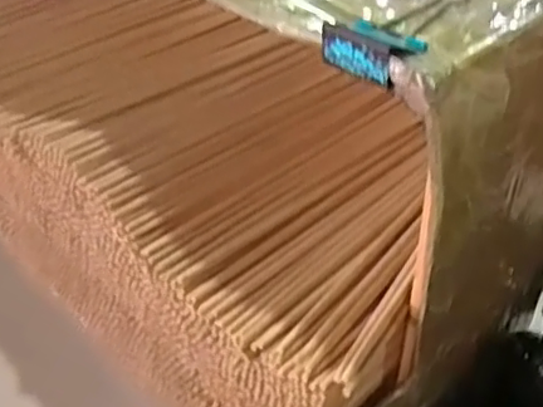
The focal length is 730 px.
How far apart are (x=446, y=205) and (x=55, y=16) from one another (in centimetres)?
45.7

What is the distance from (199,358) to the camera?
0.45 m

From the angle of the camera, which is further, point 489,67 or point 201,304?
point 201,304

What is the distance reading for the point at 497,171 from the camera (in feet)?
1.18

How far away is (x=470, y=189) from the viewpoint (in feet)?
1.14

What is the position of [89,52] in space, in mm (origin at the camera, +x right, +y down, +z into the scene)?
(-162, -136, 667)

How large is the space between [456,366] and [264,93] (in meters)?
0.23

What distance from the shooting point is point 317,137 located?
523 millimetres

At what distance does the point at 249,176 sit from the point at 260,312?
0.409 ft

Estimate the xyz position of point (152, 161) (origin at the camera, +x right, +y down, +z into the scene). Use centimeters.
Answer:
(-7.7, -2.7, 48.0)

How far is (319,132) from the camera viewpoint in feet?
1.72

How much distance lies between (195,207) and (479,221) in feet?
0.61

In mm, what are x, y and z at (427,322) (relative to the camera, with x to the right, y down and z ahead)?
(81, 61, 374)

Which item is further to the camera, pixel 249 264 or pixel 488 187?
pixel 249 264

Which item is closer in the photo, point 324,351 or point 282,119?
point 324,351

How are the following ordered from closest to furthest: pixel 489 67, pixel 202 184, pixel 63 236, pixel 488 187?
pixel 489 67 → pixel 488 187 → pixel 202 184 → pixel 63 236

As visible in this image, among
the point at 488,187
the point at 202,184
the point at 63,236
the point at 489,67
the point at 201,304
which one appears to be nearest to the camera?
the point at 489,67

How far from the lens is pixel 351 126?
0.53 metres

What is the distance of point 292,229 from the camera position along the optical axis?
46.5 cm

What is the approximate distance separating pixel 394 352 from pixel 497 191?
0.348ft

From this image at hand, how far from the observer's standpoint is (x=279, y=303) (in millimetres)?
404

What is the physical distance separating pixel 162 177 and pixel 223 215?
46 mm

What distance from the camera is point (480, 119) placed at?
1.067 feet
